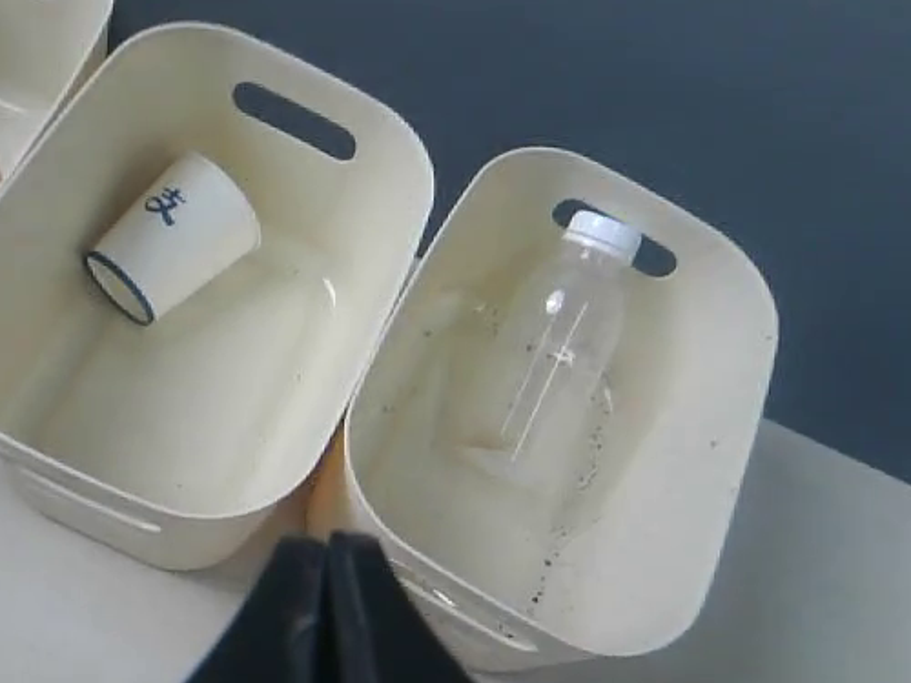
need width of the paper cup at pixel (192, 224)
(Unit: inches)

2.4 in

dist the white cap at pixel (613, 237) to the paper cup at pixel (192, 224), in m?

0.234 m

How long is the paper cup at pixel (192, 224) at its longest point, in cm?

9.9 cm

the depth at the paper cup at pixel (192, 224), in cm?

51.1 cm

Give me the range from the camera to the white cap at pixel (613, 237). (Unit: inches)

19.3 in

